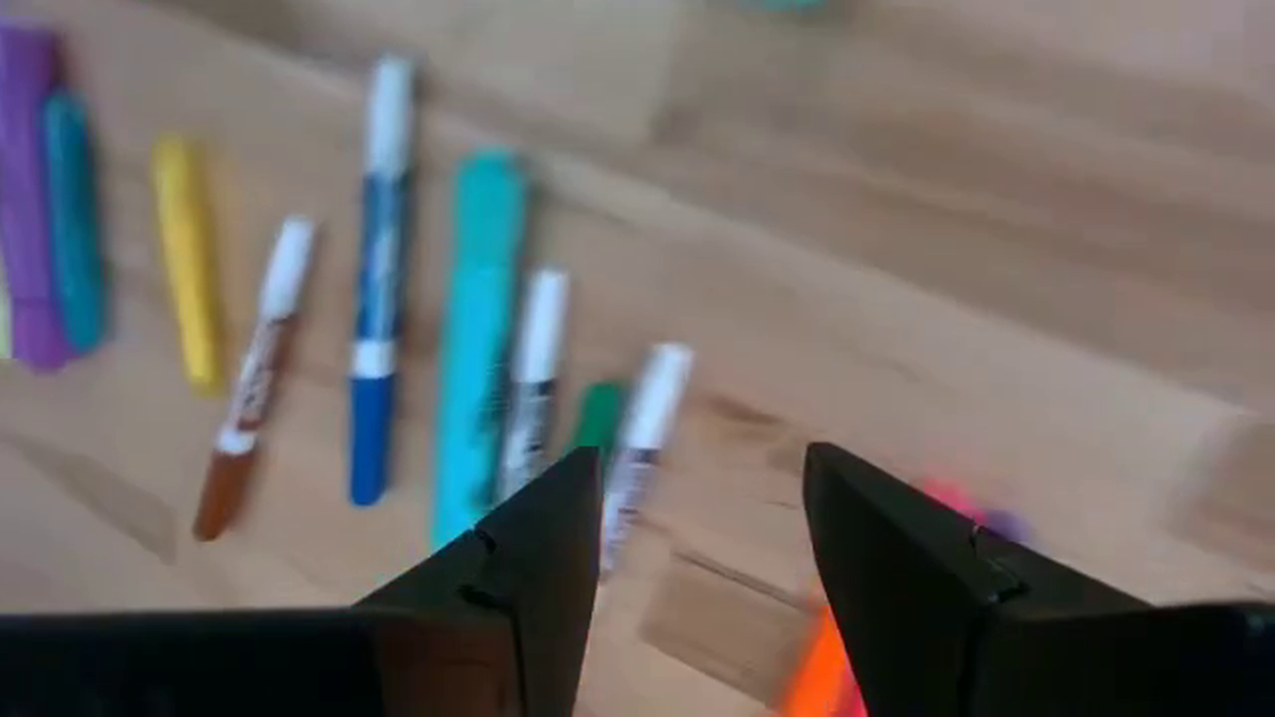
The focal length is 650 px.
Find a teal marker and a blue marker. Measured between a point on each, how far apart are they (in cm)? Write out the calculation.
Teal marker: at (493, 180), depth ~ 16.1 cm
Blue marker: at (387, 188), depth ~ 17.6 cm
Offset across the image ~ 3.3 cm
Depth offset = 17.6 - 16.1 = 1.5 cm
Straight-line distance = sqrt(offset across the image**2 + depth offset**2) = sqrt(3.3**2 + 1.5**2) = 3.6 cm
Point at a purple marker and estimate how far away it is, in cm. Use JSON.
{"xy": [28, 42], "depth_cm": 20.0}
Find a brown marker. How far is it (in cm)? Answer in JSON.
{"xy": [285, 275], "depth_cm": 19.6}
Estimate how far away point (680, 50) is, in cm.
15.0
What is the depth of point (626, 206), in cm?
16.4
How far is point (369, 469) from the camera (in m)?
0.205
